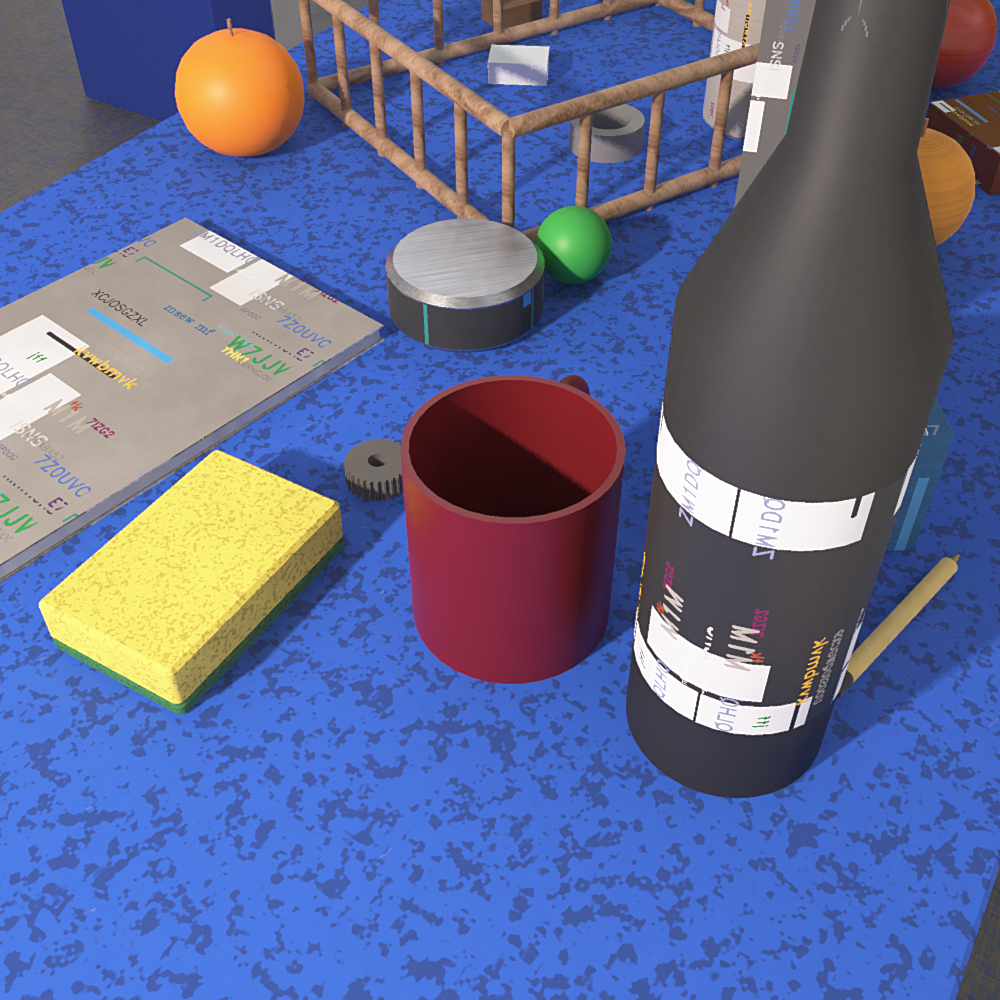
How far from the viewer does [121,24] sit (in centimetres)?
245.9

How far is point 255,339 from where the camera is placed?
2.018 ft

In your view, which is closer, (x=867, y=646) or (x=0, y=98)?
(x=867, y=646)

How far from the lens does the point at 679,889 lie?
40.3cm

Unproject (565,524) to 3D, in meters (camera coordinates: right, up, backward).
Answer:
(0.023, -0.009, -0.410)

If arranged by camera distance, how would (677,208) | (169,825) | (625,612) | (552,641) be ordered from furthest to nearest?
(677,208), (625,612), (552,641), (169,825)

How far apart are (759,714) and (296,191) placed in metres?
0.49

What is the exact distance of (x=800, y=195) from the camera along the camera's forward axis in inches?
11.30

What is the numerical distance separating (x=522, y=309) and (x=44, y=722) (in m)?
0.31

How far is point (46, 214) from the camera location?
72.4 centimetres

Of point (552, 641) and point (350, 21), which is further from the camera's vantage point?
point (350, 21)

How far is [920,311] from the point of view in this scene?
29.8 cm

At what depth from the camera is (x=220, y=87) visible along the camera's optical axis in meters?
0.72

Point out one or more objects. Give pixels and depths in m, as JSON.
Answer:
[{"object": "block", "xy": [518, 65], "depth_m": 0.845}, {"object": "can", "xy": [465, 285], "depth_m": 0.606}]

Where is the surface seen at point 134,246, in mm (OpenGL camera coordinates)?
(-211, 147, -680)

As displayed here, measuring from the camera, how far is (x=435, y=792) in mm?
431

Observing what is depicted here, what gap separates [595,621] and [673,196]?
1.188 ft

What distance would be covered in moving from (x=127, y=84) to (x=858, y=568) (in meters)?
2.57
